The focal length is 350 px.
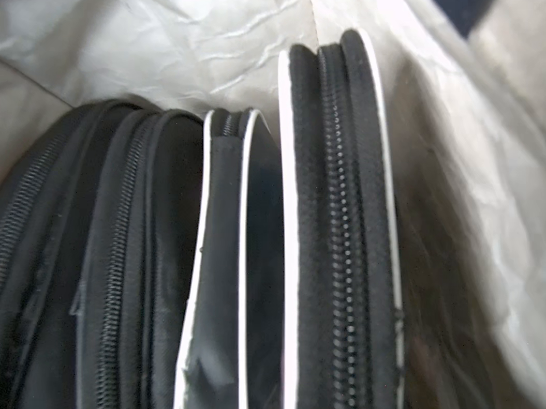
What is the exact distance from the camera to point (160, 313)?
0.455 feet

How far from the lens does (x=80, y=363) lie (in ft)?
0.45

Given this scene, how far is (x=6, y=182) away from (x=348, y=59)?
0.493ft

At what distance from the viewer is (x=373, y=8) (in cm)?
10.3

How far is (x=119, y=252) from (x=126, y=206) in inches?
0.71

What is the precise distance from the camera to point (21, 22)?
0.15 meters

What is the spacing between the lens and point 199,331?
12.9 centimetres

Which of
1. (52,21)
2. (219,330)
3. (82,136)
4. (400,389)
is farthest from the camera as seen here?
(82,136)

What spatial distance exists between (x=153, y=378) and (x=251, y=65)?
0.428 feet

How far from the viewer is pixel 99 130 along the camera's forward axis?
0.589ft

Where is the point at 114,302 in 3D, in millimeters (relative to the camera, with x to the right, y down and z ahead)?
(-55, 33, 141)

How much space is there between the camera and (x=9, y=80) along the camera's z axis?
0.16 m

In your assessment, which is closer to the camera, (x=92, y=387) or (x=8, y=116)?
(x=92, y=387)

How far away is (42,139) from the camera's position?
0.18m

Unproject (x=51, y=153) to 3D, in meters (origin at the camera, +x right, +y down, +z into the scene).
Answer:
(-0.091, -0.020, 0.173)

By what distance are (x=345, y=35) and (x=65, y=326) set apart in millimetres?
139

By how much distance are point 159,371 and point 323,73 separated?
0.364ft

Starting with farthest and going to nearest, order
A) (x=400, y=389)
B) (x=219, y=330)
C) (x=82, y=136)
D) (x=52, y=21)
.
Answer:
(x=82, y=136)
(x=52, y=21)
(x=219, y=330)
(x=400, y=389)

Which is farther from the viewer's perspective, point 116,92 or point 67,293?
point 116,92

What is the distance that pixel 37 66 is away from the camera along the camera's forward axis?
0.535 feet

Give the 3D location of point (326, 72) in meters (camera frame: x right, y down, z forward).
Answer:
(0.013, -0.028, 0.080)

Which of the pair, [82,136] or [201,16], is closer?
[201,16]
